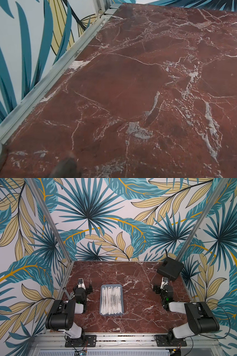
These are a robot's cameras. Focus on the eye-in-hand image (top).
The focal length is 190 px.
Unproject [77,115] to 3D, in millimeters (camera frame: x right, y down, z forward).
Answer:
(-46, 28, 257)

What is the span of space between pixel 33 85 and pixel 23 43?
7.4 cm

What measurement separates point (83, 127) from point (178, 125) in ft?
0.356

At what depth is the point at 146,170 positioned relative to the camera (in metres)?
0.194

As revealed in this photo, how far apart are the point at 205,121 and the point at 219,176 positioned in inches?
2.14

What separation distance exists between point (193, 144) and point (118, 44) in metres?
0.203

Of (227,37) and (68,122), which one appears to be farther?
(227,37)

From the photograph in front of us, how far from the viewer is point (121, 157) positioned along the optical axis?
0.209m

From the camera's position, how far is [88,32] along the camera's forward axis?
0.385 m

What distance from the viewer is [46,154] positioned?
0.766 ft

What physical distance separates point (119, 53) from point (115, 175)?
0.177 metres

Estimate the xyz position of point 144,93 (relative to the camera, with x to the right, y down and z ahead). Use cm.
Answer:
(3.6, 0.5, 25.4)

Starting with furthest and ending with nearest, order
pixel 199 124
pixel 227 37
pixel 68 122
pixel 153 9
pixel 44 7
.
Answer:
pixel 153 9, pixel 44 7, pixel 227 37, pixel 68 122, pixel 199 124

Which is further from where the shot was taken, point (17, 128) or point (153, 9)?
point (153, 9)

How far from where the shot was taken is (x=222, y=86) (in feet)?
0.749

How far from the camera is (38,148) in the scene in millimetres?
242

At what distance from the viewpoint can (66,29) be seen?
1.375ft

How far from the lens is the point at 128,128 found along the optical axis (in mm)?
228

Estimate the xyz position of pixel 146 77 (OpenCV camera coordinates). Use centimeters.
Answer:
(4.2, -1.5, 27.0)

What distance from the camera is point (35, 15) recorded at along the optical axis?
0.349 m

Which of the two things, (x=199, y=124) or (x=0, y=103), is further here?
(x=0, y=103)

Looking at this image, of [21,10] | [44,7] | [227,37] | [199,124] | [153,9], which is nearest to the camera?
[199,124]

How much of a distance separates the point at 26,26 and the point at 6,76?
78mm
